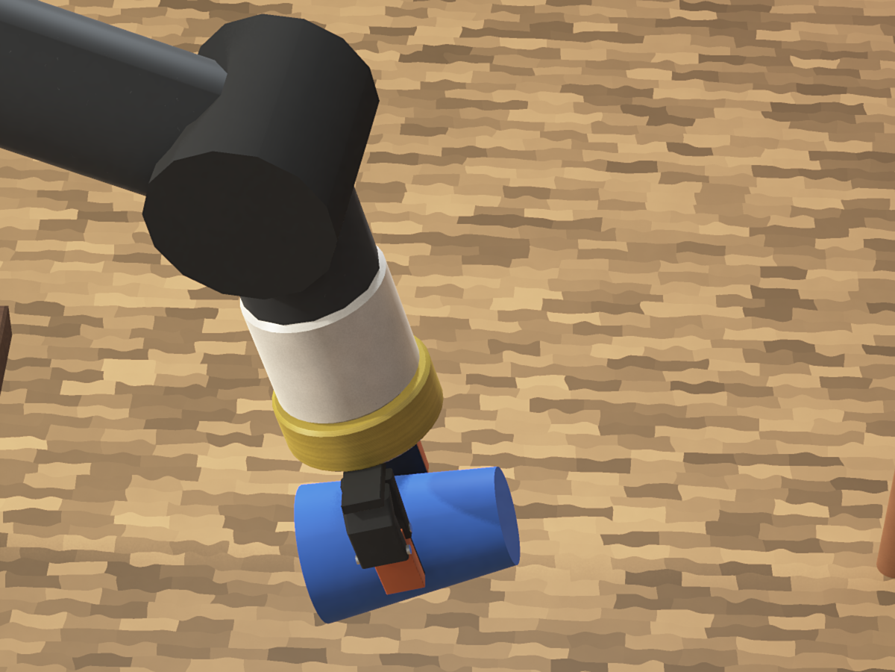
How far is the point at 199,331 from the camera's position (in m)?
2.612

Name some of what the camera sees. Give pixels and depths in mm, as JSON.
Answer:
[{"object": "cup", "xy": [443, 537], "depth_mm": 1364}]

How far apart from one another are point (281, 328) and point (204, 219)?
0.077 m

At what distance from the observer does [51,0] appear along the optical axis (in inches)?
115.96

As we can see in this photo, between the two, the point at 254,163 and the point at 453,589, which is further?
the point at 453,589

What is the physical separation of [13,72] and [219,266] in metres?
0.123

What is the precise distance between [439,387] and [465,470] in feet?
0.210

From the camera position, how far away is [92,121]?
1214mm

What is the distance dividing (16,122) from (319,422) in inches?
8.03

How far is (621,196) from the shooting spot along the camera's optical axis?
9.025ft

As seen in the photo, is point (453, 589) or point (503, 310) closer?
point (453, 589)

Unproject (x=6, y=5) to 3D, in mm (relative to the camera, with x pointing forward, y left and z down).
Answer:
(1219, 189, -142)

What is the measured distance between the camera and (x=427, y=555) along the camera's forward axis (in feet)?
4.481

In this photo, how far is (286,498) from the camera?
247.1cm

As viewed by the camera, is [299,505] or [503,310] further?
[503,310]

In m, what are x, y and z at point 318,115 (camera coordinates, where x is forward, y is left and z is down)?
(1.224, 0.056, -0.095)

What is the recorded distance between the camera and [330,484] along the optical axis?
1393 mm

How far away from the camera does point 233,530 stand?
8.020 feet
